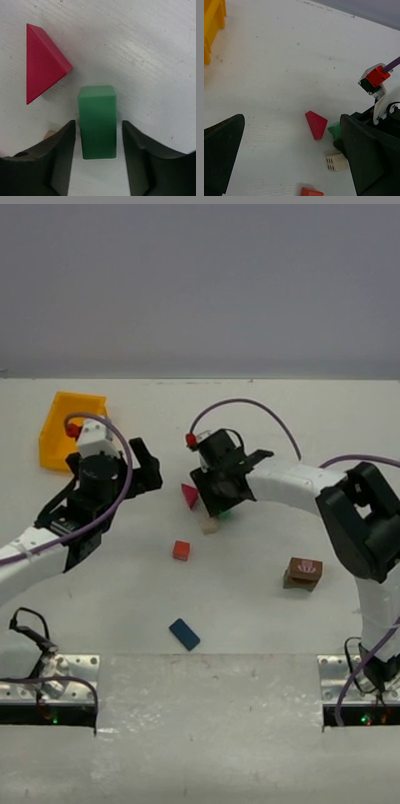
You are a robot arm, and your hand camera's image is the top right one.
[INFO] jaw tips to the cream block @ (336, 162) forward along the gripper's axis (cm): 3.1
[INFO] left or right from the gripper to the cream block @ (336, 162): right
